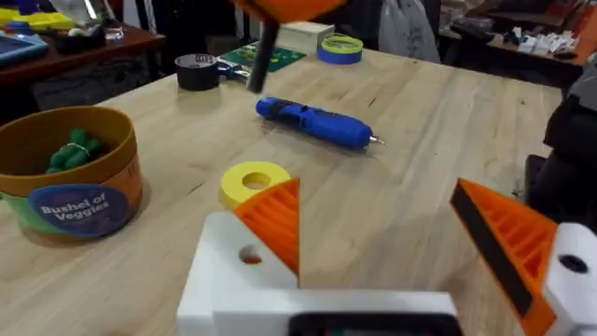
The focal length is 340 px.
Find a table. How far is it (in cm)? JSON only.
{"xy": [438, 121], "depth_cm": 62.5}
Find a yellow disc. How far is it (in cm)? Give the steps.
Position in the image: (254, 179)
Edge pixels: (219, 195), (276, 164)
Apparent size = sqrt((276 - 219)^2 + (195 - 164)^2) = 65 px
True size ≈ 8.9 cm
Depth = focal length * true size / apparent size = 340 * 8.9 / 65 = 46.6 cm
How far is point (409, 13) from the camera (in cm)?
129.0
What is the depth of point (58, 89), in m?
2.767
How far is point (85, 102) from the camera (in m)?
2.604
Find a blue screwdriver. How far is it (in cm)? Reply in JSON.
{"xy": [317, 121], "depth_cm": 53.4}
